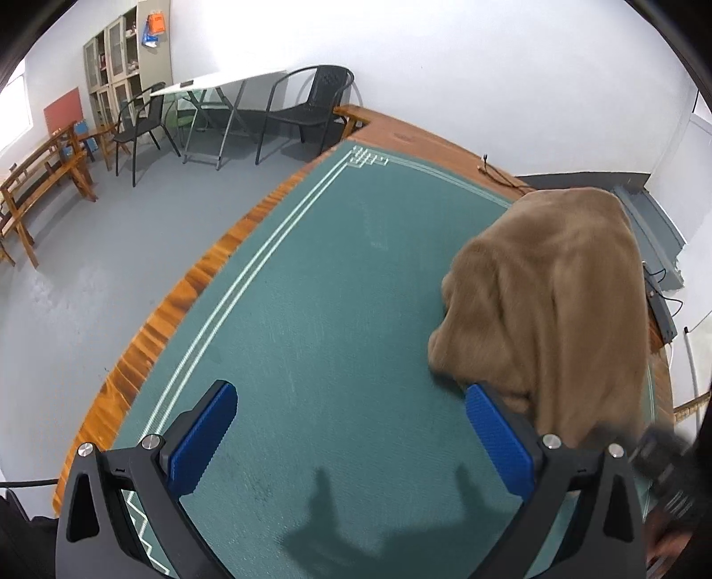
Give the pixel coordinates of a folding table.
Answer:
[214, 85]

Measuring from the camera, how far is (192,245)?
50.08 inches

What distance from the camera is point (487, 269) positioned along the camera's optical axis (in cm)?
20.5

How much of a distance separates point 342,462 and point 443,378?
121 millimetres

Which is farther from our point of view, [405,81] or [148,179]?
[148,179]

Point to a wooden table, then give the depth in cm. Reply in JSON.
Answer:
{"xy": [187, 285], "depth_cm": 26.5}

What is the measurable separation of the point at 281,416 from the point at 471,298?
0.598 feet

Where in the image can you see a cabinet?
(116, 58)

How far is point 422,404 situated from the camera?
0.741 feet

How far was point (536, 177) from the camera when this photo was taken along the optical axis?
1480 mm

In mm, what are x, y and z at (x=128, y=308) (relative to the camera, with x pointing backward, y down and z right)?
(-1012, 20, -1084)

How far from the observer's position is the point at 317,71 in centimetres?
140.8

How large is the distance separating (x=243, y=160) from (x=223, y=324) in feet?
6.58

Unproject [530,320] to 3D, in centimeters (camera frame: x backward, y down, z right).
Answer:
(-18.9, 1.4, 14.7)

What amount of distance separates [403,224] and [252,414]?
29.5 cm

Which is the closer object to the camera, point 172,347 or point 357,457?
point 357,457

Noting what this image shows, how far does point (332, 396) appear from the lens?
0.22 m

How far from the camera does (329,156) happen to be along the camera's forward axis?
1.464 ft

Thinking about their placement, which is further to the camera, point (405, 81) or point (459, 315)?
point (405, 81)

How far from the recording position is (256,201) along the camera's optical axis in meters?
1.51

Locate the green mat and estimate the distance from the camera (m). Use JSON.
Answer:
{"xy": [338, 285], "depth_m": 0.286}

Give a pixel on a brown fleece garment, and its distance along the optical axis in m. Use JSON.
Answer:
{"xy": [552, 294], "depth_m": 0.184}
